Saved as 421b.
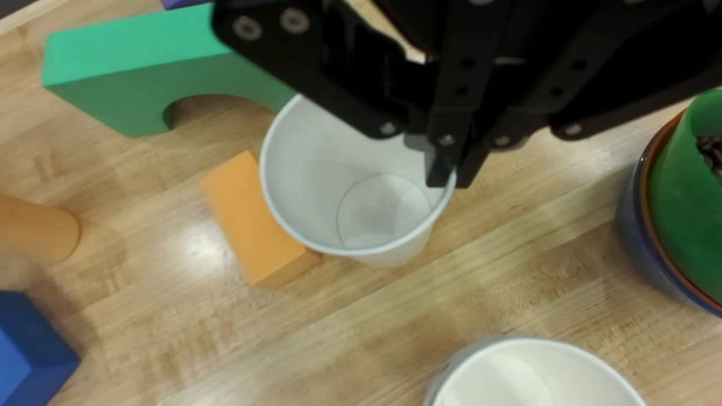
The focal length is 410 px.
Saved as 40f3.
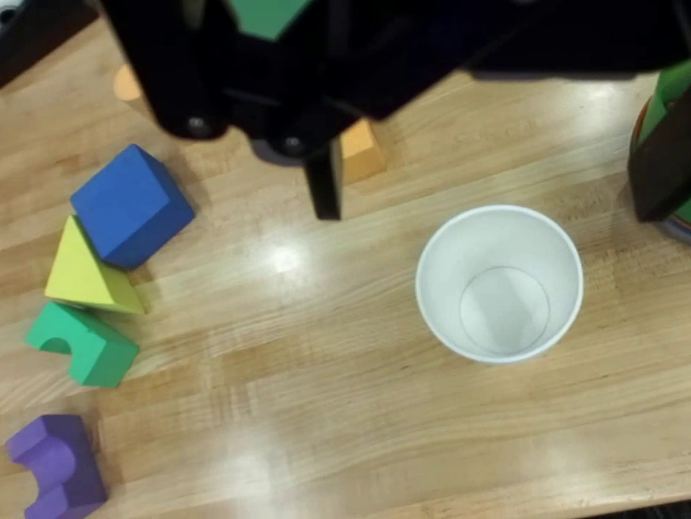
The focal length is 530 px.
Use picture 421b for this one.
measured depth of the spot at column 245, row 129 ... 33.1 centimetres
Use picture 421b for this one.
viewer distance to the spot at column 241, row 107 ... 33.6 centimetres
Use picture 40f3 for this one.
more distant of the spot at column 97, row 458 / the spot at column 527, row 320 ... The spot at column 97, row 458
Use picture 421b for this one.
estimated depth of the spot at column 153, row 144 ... 34.3 centimetres
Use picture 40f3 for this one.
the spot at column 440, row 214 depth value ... 37.4 centimetres
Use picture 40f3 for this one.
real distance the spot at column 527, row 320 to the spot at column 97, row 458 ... 33.5 centimetres
